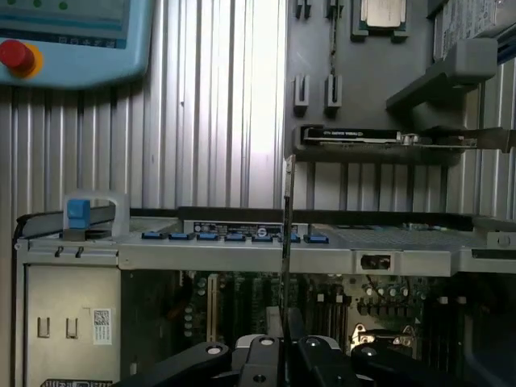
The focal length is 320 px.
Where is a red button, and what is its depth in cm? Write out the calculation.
Pixel: (17, 56)
Edge pixels: (17, 40), (17, 71)
Span in pixels = 71 − 40 = 31 px
True span ≈ 3.1 cm
Depth = focal length × true span ÷ span in pixels = 320 × 3.1 ÷ 31 = 32.0 cm
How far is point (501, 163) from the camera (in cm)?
37.9
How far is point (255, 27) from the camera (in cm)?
37.8
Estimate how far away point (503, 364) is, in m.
0.31
